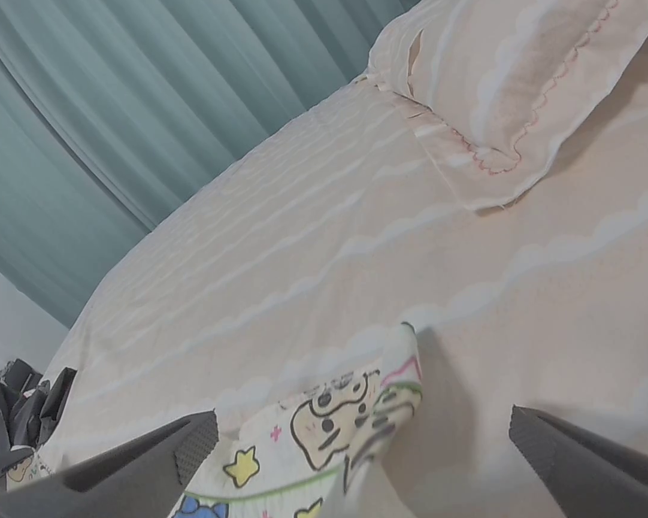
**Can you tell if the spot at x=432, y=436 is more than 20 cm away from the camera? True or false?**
False

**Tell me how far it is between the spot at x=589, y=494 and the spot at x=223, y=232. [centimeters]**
50.3 cm

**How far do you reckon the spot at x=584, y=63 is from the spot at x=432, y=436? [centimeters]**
24.7 cm

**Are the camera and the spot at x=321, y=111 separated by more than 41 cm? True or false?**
True

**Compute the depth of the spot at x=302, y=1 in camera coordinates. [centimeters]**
100.1 cm

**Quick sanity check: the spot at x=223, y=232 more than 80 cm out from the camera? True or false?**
False

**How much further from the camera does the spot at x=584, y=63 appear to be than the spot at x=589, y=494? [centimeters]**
10.4 cm

